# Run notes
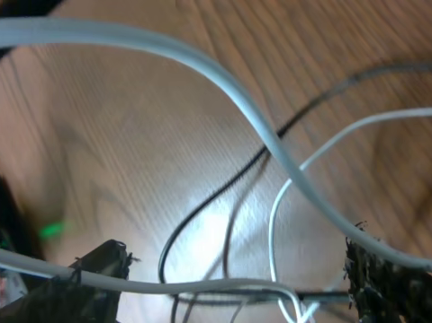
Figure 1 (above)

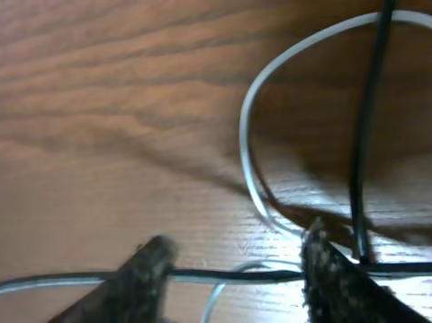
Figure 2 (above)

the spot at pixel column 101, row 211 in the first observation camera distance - 35.6 centimetres
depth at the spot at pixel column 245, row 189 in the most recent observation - 13.5 centimetres
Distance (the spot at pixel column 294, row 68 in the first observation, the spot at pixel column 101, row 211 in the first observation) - 27.1 centimetres
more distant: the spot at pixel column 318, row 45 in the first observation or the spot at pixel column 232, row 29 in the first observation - the spot at pixel column 232, row 29 in the first observation
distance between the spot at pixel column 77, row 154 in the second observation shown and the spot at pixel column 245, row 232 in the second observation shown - 11.3 centimetres
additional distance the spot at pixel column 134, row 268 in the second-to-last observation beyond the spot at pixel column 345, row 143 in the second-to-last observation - 12.1 centimetres
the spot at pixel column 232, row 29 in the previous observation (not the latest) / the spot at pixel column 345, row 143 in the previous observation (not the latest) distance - 13.7 centimetres
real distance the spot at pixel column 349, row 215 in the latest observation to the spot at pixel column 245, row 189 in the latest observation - 4.6 centimetres
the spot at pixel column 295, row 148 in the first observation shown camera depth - 23.4 centimetres
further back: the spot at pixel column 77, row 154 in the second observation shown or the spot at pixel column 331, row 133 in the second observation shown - the spot at pixel column 77, row 154 in the second observation shown
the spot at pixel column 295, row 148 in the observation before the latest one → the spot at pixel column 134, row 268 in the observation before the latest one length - 22.9 centimetres
